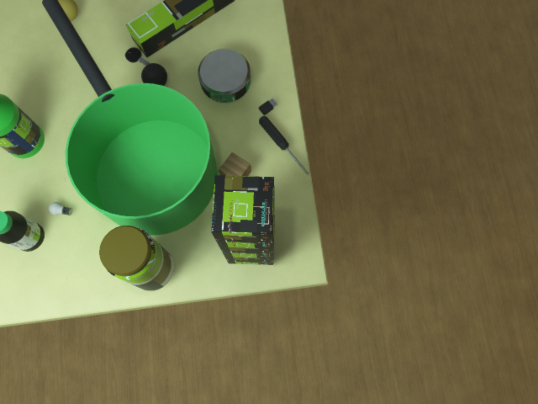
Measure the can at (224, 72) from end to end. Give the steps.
Real size ≈ 8.7 cm
Endpoints: (224, 49), (224, 102)
Apparent size = 102 − 49 = 53 px
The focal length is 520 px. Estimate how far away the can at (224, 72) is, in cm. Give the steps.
Depth = focal length × real size / apparent size = 520 × 8.7 / 53 = 85.4 cm
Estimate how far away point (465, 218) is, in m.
1.494
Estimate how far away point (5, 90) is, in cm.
86.8
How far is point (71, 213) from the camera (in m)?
0.800
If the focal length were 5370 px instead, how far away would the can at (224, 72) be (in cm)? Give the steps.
Depth = focal length × real size / apparent size = 5370 × 8.7 / 53 = 881.5 cm
